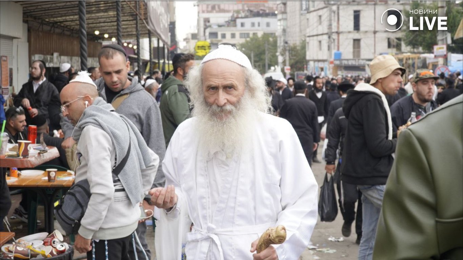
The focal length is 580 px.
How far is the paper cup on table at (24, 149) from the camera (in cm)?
552.3
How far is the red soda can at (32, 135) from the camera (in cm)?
682.4
